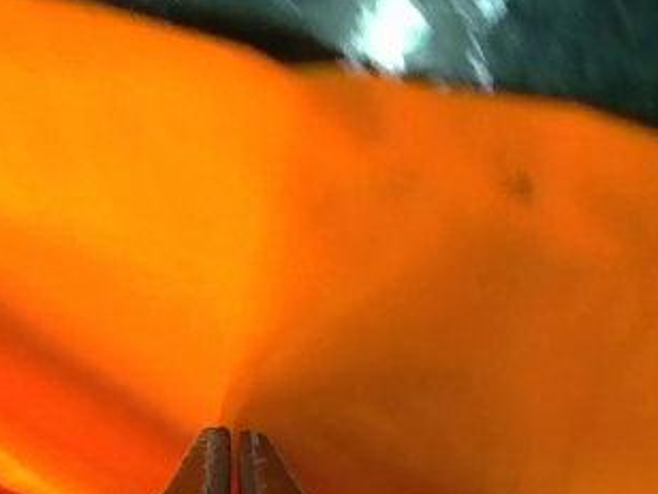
(1) distance camera the spot at (492, 217)
A rough figure will do.
Solution: 12 cm
(2) Range to the spot at (278, 420)? A rough figure will do.
Solution: 14 cm
(3) Distance between the spot at (530, 208) and the spot at (244, 114) please
A rough figure will do.
Solution: 4 cm
(4) Give me the depth of the spot at (631, 112). A rough figure will do.
Solution: 11 cm
(5) Is the spot at (206, 116) out past 25 cm from the camera?
Solution: no
(6) Work out how far the spot at (518, 270) is from the camera's viewpoint. A rough figure will do.
Solution: 12 cm
(7) How far do you reckon the spot at (518, 270) is from the spot at (206, 116)? A rough figure will do.
Solution: 5 cm
